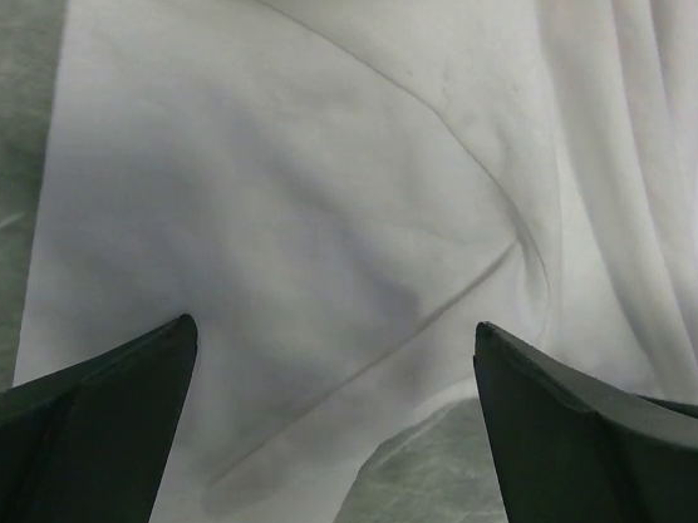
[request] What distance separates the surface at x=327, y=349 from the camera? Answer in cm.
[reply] approx. 17.7 centimetres
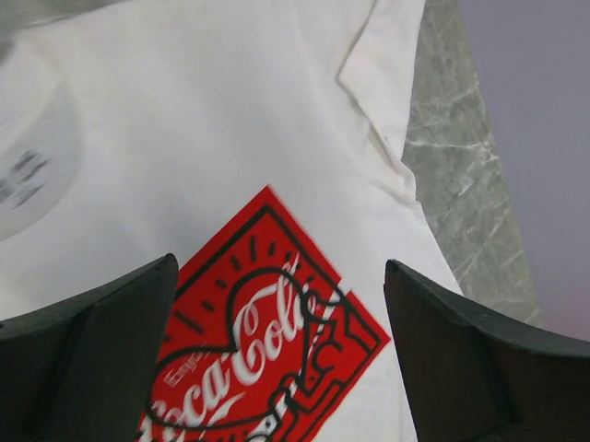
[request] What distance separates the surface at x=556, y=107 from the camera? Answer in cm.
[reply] approx. 38.2 centimetres
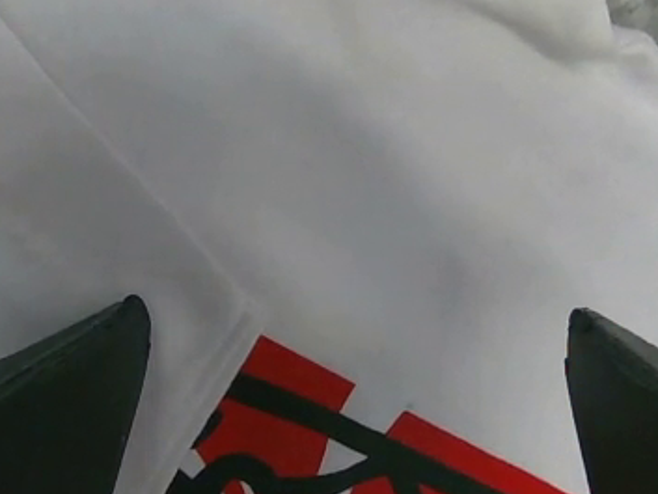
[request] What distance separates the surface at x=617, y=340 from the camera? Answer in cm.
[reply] approx. 11.8 centimetres
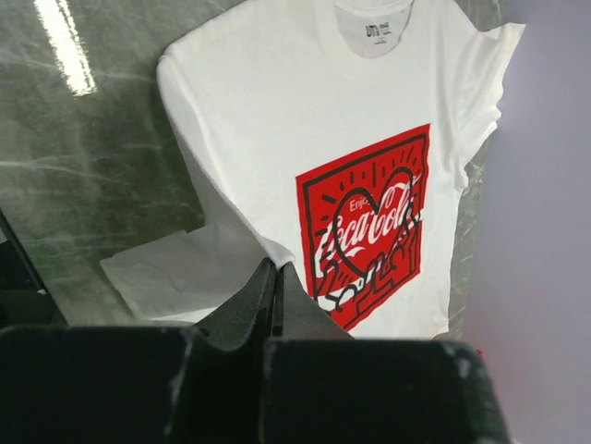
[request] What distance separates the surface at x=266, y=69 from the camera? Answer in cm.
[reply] approx. 30.2 centimetres
